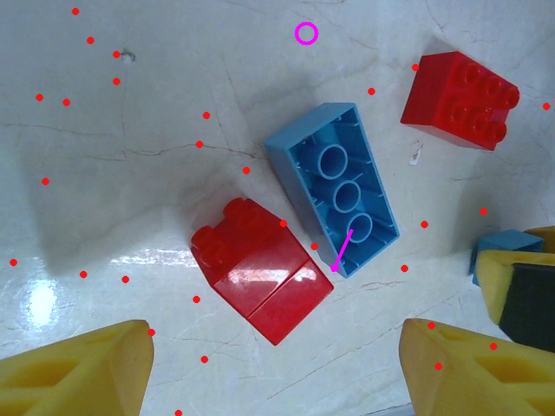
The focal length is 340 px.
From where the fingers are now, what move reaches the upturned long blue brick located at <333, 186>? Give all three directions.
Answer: 2.2cm right, then 2.3cm up, then 5.2cm forward
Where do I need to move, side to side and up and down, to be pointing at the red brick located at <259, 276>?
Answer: 0.5cm left, then 0.2cm up
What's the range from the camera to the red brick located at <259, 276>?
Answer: 11.4cm
